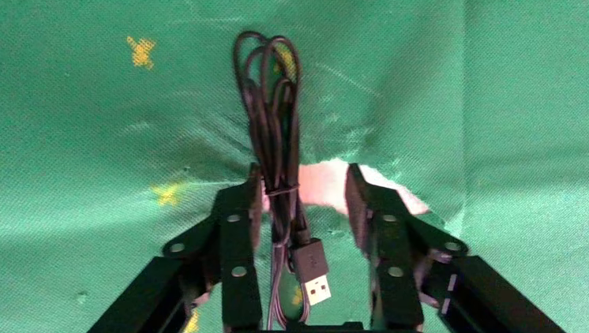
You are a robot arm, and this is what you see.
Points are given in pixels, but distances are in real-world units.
**Question:** Now find how far the point at (x=1, y=218) is from the point at (x=376, y=54). A rough figure will do. Answer in a sentence.
**Answer:** My estimate is 20 centimeters.

**Question:** In this picture, how far from the camera is the point at (x=88, y=237)? A rough figure will do. Tell me briefly.
**Answer:** Looks like 17 centimeters.

**Question:** From the camera, how far is the point at (x=376, y=54)? A rough figure will do. Tell me briefly.
**Answer:** Maybe 17 centimeters.

**Question:** Camera-to-point at (x=209, y=323) range? A rough figure will do. Answer in a sentence.
**Answer:** It's roughly 18 centimeters from the lens.

**Question:** Say the depth of the point at (x=146, y=45). A rough figure will do. Tell me briefly.
**Answer:** About 16 centimeters from the camera.

**Question:** In this picture, how far from the camera is the point at (x=1, y=218)? A rough figure will do. Answer in a sentence.
**Answer:** That's 16 centimeters.

